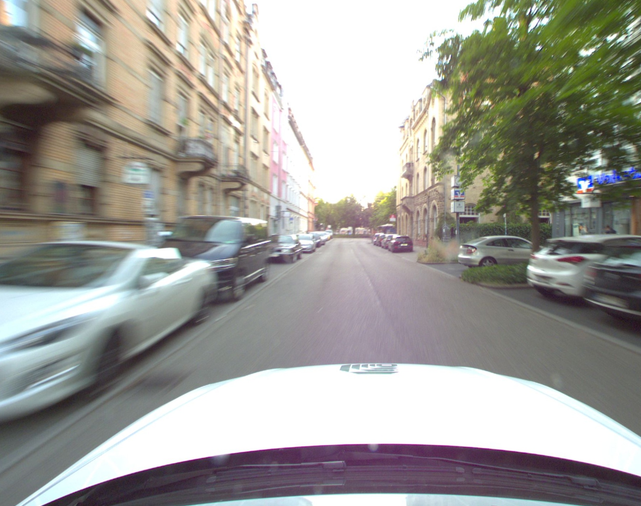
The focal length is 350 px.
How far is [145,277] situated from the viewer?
4.50 metres

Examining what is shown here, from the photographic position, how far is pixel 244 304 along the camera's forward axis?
7.92 metres

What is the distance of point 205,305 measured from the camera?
6.59 meters

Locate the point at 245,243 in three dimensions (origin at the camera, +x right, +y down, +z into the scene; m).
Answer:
(-1.71, -0.26, 8.55)

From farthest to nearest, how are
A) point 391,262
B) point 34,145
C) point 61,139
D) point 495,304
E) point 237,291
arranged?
point 391,262
point 61,139
point 34,145
point 237,291
point 495,304

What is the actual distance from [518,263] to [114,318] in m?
11.7

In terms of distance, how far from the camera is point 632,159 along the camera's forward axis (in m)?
7.20

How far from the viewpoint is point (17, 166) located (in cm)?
914

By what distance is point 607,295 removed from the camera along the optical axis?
5.14 m

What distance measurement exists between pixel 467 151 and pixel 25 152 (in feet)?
41.2

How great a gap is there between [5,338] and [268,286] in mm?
7338

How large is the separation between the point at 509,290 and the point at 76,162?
12.2 metres

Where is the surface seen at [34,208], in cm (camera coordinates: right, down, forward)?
(-663, -108, 913)

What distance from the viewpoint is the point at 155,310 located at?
15.1 ft

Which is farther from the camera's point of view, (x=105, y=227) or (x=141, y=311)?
(x=105, y=227)

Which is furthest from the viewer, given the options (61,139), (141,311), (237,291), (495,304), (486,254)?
(486,254)

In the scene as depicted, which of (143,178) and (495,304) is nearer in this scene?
(495,304)

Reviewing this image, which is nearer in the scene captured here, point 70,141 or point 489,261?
point 70,141

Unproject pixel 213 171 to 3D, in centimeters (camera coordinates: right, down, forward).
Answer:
(-567, -448, 1981)

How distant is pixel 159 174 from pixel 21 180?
231 inches

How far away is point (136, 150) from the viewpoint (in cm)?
1282

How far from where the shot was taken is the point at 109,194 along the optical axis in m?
11.6

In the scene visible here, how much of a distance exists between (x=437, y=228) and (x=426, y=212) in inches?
253
